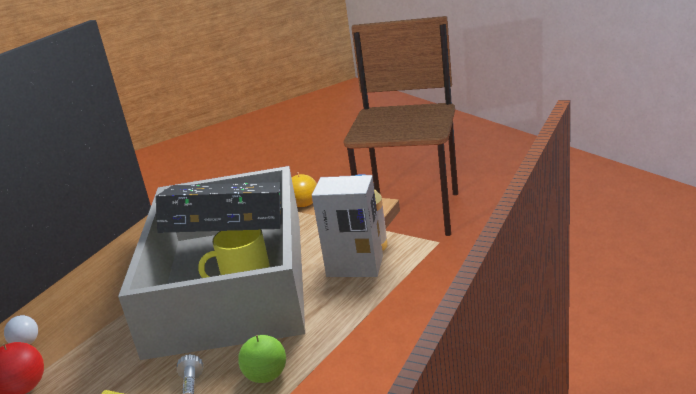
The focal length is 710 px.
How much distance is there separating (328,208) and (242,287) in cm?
20.6

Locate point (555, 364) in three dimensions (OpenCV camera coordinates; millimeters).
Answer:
(383, 310, 1317)

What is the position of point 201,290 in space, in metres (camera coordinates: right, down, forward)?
(-0.217, 0.138, 1.034)

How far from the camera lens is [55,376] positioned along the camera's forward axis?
3.514 ft

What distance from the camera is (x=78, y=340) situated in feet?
3.772

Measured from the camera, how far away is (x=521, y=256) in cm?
98.3

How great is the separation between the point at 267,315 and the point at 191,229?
0.215 m

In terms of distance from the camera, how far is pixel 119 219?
5.620ft

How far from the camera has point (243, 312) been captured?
1058mm

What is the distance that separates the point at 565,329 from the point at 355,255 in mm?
482

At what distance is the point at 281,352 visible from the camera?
3.220 feet

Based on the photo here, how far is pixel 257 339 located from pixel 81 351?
1.113 ft

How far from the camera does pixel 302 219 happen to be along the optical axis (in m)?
1.425

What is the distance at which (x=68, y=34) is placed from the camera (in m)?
1.530

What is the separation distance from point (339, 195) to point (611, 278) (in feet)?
5.982

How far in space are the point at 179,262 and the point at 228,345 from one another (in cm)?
30.2

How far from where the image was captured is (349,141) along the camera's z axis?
9.739 ft

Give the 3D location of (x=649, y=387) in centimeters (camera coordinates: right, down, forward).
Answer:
(89.8, 56.8, 213.2)
